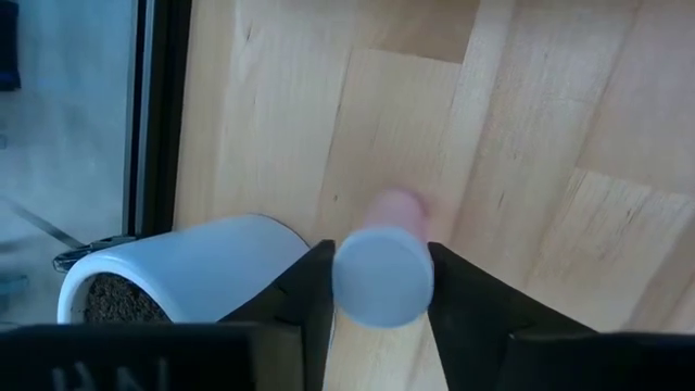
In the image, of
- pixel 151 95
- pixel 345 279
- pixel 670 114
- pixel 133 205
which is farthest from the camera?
pixel 133 205

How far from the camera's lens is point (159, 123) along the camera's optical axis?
0.20 meters

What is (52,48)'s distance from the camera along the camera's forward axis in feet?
4.78

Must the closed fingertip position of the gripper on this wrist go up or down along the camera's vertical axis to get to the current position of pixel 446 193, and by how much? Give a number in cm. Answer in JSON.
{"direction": "up", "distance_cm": 2.1}

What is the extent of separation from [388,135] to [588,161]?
0.241 feet

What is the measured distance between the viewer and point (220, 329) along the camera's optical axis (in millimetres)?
36

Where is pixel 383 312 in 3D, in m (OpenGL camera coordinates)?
(0.008, -0.028, -0.088)

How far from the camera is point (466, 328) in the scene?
73 millimetres

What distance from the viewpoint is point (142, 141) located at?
19.4 centimetres

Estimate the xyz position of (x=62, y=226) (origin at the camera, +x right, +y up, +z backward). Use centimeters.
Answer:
(-139.8, -13.3, -168.4)

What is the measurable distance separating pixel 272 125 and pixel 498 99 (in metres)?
0.10

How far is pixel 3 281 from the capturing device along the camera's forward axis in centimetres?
206.7

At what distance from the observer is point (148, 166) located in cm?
19.9

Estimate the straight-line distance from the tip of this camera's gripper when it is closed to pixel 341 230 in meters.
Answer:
0.06

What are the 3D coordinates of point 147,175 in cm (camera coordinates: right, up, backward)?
(-11.7, 1.4, -20.1)

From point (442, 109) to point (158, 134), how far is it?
157mm

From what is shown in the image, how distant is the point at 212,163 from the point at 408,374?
0.499 ft

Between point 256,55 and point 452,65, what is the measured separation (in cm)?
9.5

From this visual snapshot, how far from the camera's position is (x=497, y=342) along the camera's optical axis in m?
0.06

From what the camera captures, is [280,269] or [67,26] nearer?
[280,269]

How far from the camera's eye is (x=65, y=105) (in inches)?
58.69

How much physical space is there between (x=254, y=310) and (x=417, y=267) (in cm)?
3.9

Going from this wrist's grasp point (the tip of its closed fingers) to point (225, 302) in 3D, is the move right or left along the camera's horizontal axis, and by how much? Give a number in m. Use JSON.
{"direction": "left", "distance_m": 0.056}

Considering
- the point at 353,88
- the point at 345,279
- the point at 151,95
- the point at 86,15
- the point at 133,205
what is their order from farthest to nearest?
1. the point at 86,15
2. the point at 133,205
3. the point at 151,95
4. the point at 353,88
5. the point at 345,279

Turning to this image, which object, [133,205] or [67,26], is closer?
[133,205]

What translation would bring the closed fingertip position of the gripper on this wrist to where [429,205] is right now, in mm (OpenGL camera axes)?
(23, 16, -38)

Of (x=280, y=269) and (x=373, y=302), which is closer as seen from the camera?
(x=373, y=302)
